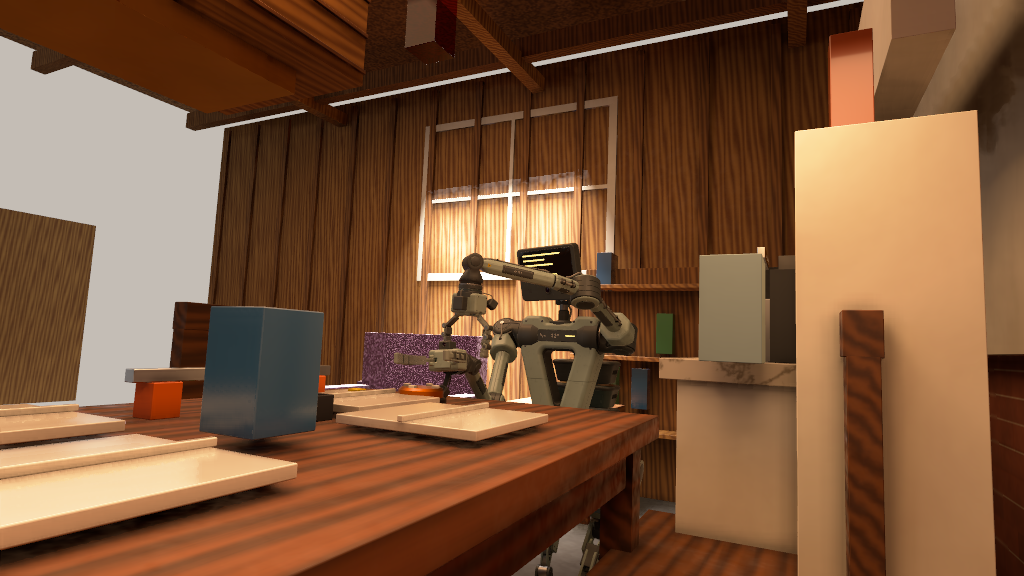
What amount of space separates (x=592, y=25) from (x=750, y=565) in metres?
3.528

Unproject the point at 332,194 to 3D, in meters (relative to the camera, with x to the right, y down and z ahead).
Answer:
(-1.672, -0.871, 5.276)

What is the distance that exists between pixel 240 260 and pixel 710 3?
4.805m

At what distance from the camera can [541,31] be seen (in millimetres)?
4282

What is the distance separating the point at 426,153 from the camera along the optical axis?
4.813 metres

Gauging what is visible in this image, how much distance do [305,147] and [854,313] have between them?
213.25 inches

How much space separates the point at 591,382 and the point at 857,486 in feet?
3.361

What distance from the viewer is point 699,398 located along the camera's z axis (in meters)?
1.354

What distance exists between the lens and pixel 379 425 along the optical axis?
2.838 feet

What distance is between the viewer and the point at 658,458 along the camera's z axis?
3.532 metres

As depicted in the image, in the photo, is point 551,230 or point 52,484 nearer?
point 52,484

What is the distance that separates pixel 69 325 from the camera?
6.960 meters

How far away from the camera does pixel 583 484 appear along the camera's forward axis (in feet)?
3.206

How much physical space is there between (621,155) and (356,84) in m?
2.505

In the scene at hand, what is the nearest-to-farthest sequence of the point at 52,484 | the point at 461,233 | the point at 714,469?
1. the point at 52,484
2. the point at 714,469
3. the point at 461,233

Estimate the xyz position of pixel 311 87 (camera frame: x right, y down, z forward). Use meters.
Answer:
(-0.700, -0.700, 1.978)

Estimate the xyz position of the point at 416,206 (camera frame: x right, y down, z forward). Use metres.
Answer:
(-0.813, -0.694, 4.824)

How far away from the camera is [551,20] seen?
13.555 ft

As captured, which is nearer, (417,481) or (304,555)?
(304,555)

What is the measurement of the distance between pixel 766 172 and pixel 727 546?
2.922m

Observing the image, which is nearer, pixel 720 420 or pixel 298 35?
pixel 720 420

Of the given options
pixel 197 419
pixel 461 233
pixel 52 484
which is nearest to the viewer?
pixel 52 484

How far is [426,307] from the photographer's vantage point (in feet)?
15.262
